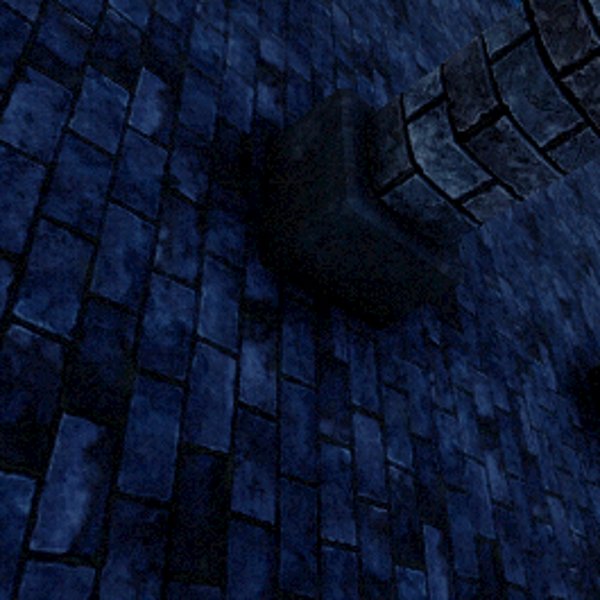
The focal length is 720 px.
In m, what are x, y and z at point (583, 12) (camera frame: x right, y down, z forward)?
(0.95, -0.97, 2.24)

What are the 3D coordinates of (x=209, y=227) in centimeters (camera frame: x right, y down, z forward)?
(-31, -28, 284)

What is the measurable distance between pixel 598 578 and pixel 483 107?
273cm

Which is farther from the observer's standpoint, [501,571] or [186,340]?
[501,571]

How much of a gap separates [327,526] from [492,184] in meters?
1.36

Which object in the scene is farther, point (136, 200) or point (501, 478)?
point (501, 478)

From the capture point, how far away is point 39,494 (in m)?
1.97

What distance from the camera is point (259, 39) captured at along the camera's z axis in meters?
3.77

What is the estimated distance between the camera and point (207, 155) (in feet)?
9.95

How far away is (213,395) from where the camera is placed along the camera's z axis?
249 cm

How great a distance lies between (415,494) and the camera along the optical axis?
9.81 ft

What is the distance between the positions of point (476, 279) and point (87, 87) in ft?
8.34

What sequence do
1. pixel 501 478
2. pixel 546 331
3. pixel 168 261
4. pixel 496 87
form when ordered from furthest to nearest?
pixel 546 331
pixel 501 478
pixel 168 261
pixel 496 87

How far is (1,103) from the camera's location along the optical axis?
243 centimetres

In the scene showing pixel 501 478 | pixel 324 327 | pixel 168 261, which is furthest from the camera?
pixel 501 478

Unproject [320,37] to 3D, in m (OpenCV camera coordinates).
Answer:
(0.14, -1.59, 4.33)

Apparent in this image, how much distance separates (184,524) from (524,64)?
5.89 feet

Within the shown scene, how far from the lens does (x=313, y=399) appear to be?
2816 mm

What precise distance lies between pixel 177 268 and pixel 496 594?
189 cm

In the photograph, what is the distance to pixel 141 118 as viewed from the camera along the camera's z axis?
2851 mm

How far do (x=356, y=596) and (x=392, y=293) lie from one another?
116cm

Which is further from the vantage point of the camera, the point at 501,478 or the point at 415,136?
the point at 501,478

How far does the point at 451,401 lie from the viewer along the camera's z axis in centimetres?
352
